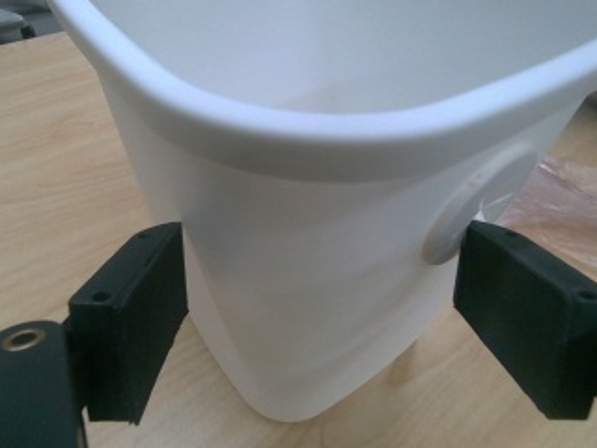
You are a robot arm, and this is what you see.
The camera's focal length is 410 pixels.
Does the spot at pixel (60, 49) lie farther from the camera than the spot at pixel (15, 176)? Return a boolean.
True
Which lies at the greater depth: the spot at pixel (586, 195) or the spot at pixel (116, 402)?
The spot at pixel (586, 195).
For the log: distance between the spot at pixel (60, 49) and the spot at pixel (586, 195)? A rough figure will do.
19 in.
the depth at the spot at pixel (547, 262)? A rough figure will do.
3 in.
